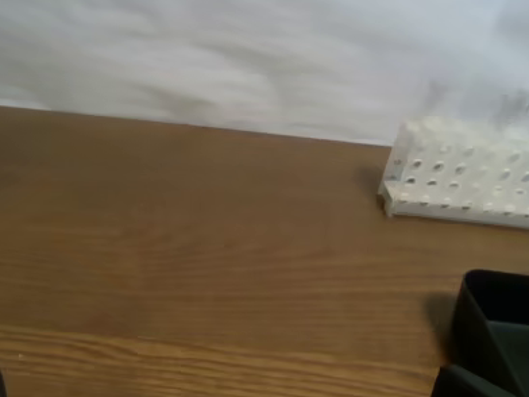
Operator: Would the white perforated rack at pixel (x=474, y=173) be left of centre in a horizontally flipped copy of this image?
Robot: yes
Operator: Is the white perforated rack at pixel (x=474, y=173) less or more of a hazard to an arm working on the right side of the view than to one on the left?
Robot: more
